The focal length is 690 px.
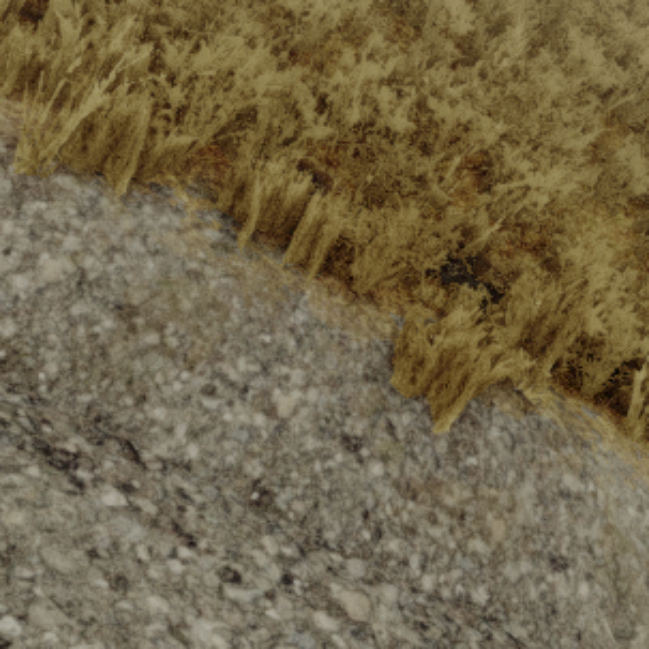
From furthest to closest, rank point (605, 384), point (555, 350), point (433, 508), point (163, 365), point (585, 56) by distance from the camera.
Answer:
point (585, 56) > point (605, 384) > point (555, 350) > point (433, 508) > point (163, 365)

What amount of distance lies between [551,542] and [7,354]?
2.23m

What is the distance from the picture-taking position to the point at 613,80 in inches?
179

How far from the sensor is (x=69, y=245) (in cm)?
257

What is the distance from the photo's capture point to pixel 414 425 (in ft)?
9.42

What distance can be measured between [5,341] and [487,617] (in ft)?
6.63

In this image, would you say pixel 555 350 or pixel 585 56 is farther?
pixel 585 56

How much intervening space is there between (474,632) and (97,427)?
1.54 metres

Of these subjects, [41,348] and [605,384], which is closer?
[41,348]

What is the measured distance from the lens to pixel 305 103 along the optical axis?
3684mm

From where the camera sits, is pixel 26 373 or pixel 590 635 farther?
pixel 590 635

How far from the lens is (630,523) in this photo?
3.14m

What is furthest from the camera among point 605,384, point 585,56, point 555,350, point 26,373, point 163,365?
point 585,56

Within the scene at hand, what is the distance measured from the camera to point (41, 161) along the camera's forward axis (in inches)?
106

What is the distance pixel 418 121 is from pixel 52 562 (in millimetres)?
3333

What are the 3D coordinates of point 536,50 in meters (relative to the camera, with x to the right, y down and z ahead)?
(1.66, -2.15, 5.13)

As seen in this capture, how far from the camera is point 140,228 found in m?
2.74

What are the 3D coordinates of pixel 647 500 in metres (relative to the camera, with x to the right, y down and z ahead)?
(1.51, 0.80, 3.28)

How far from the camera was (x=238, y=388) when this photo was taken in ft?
8.63

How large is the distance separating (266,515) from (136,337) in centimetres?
79

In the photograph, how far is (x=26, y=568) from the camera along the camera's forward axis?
204cm

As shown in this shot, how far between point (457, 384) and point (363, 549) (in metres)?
0.75

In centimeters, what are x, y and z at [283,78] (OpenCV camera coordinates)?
(-20, -124, 331)
